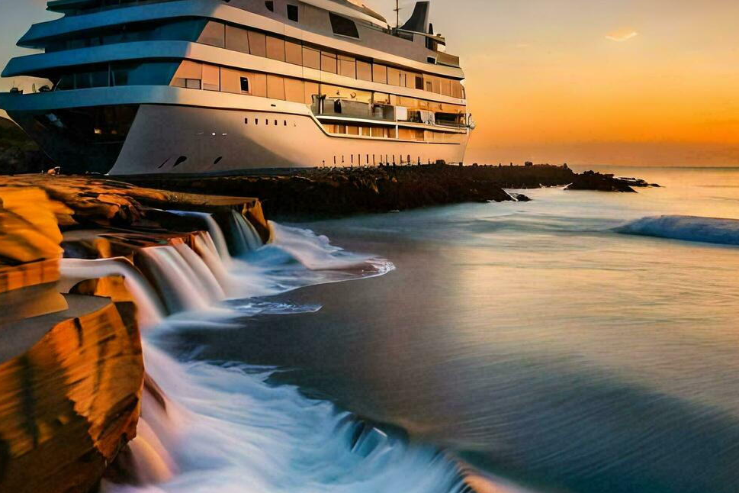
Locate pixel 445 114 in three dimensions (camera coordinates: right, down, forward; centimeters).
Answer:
(659, -1136, 4319)

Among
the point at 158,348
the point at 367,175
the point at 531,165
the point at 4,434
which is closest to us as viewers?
the point at 4,434

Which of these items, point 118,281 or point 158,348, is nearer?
point 118,281

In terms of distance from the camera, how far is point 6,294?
330cm

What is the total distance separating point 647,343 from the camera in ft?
19.6

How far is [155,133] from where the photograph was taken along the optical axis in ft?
67.7

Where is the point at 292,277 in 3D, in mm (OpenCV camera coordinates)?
(-1497, 603, 10477)

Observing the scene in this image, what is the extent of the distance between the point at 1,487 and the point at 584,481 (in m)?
3.09

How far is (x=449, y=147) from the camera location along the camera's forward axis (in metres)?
43.9

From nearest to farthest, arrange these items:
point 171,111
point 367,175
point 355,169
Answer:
point 171,111
point 367,175
point 355,169

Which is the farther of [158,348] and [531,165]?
[531,165]

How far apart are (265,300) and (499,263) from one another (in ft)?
21.0

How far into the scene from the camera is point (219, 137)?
22.6 metres

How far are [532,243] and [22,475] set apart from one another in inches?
628

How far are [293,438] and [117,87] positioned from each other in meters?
19.5

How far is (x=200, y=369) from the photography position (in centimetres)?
552

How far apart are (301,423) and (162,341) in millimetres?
2682

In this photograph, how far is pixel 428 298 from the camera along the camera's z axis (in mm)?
8801

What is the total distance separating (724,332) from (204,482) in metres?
6.42

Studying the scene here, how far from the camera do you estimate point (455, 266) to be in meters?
12.1

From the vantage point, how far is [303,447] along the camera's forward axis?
4.00 m

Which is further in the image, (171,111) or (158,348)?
(171,111)

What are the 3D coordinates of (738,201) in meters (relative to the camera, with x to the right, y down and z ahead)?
(26.98, -3.30, 34.66)
